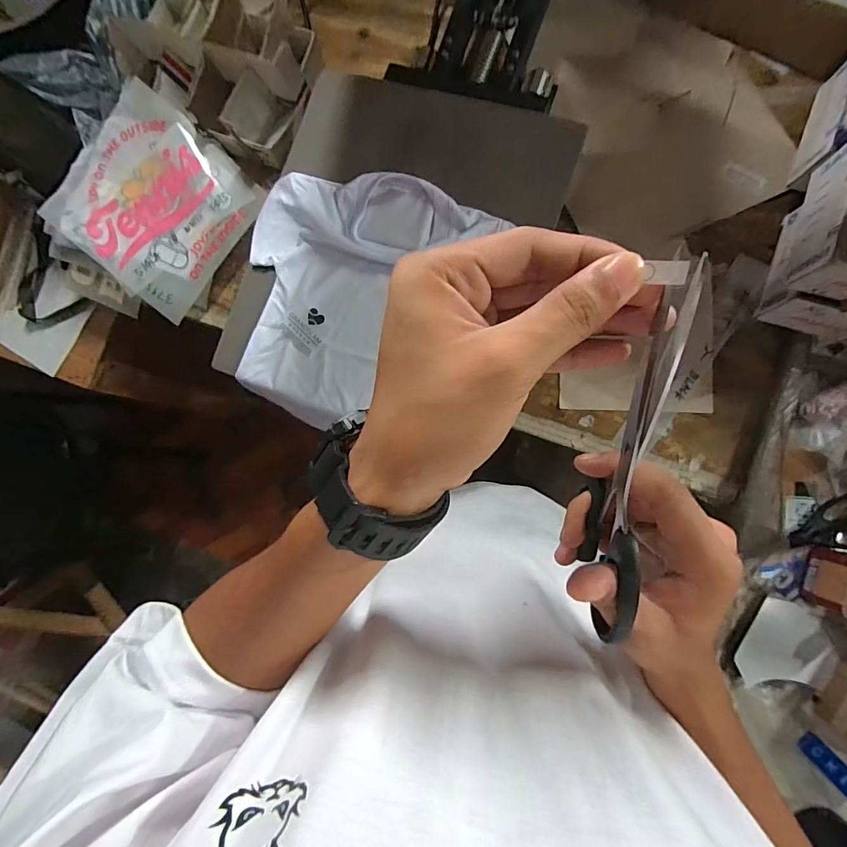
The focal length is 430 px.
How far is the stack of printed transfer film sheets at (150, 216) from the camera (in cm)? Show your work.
Edges: (83, 147), (229, 252)
Actual span: about 30.1 cm
Span in the image = sqrt((229 - 83)^2 + (252 - 147)^2) = 180 px
Depth = focal length * actual span / span in the image = 430 * 30.1 / 180 = 71.9 cm
